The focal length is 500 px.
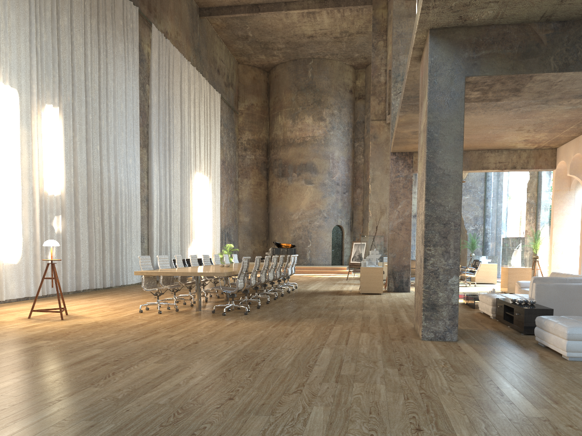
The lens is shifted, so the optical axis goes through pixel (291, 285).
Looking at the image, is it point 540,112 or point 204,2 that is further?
point 204,2

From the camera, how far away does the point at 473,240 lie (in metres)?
18.9

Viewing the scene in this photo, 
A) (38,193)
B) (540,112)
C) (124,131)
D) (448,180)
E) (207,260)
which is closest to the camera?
(448,180)

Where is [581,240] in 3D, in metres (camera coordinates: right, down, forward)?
(6.64, -1.03, 11.44)

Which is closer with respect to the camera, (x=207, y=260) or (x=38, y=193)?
(x=38, y=193)

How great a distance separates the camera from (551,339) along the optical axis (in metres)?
5.63

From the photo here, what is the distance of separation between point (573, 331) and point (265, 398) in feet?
11.3

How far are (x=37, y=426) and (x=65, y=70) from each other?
11.4 metres

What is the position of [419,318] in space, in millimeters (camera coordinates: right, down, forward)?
(1707, 435, 6625)

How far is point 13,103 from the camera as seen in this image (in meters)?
10.3

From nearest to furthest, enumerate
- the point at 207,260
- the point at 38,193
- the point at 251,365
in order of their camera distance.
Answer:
the point at 251,365 → the point at 38,193 → the point at 207,260

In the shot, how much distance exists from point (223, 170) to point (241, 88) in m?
5.88

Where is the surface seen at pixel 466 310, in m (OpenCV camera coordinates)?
(3.39, 0.49, 9.63)

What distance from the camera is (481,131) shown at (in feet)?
37.1

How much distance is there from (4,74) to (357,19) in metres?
17.0

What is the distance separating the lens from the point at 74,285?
41.0ft

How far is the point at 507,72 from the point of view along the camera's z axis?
19.7ft

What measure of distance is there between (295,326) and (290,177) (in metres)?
21.4

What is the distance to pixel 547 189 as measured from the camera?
24.4 metres

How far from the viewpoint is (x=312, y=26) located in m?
23.2

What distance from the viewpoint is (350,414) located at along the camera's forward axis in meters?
3.44

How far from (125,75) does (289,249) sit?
524 inches

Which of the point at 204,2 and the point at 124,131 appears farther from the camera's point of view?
the point at 204,2
